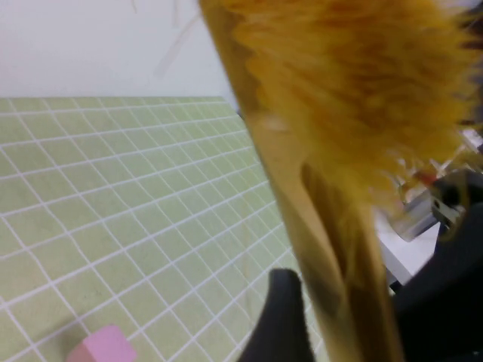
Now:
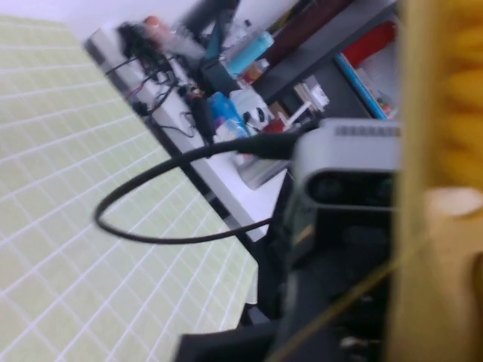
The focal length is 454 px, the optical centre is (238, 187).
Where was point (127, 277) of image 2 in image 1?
hidden
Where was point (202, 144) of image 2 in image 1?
hidden
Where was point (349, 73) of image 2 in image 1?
out of view
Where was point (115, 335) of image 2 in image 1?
out of view
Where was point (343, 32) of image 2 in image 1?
out of view
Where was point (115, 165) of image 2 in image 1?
[272, 221]
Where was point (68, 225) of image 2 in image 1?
[237, 279]
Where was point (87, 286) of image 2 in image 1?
hidden
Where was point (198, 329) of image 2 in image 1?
out of view
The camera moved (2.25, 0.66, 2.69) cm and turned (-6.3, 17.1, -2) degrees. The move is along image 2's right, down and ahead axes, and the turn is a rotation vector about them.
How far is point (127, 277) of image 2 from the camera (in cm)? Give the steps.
In image 1: hidden, so can't triangulate
Depth ≈ 56.9 cm
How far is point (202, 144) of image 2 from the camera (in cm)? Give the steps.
In image 1: hidden, so can't triangulate
Depth ≈ 110.0 cm
